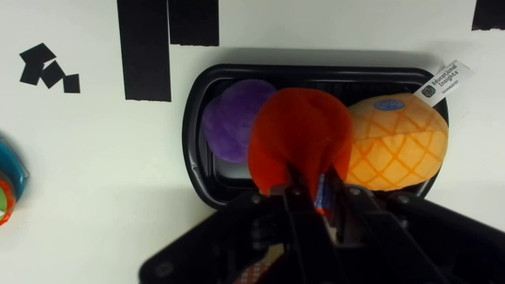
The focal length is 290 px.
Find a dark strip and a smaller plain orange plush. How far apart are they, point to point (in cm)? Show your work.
Dark strip: pixel (143, 16), depth ≈ 29.2 cm
Smaller plain orange plush: pixel (302, 127), depth ≈ 15.4 cm
Gap across the image ≈ 18.3 cm
Depth gap = 29.2 - 15.4 = 13.8 cm
Straight-line distance = sqrt(gap across the image^2 + depth gap^2) = sqrt(18.3^2 + 13.8^2) = 22.9 cm
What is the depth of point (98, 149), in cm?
33.5
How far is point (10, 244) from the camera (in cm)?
37.6
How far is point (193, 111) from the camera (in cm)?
28.6
